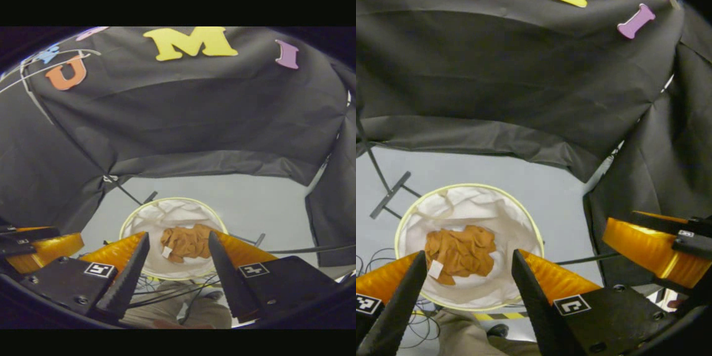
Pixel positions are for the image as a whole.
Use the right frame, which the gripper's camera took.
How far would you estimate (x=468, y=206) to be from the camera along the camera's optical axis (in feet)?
1.952

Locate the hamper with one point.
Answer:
(524, 224)

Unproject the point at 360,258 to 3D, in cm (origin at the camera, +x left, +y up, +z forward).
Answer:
(73.9, -44.2, 57.7)

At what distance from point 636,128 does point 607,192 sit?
44.8 centimetres

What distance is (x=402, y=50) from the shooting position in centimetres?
46.7

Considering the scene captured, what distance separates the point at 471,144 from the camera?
1.063 meters

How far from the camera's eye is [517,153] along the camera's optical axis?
1.205m

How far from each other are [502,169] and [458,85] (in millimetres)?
623

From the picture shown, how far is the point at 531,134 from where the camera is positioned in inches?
43.48

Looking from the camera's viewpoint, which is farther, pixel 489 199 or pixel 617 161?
pixel 617 161

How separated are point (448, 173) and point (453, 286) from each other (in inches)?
26.79

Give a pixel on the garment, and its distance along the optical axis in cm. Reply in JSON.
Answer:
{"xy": [459, 251], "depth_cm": 65.8}

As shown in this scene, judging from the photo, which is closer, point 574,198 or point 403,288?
point 403,288

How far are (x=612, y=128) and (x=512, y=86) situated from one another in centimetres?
62.4

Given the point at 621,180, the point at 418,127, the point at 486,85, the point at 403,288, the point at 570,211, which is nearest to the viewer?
the point at 403,288

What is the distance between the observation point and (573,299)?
0.270 ft

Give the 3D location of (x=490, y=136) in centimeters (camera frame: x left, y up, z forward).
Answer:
(23.0, 25.2, 104.8)

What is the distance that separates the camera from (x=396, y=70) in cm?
53.8

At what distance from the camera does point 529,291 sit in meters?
0.109
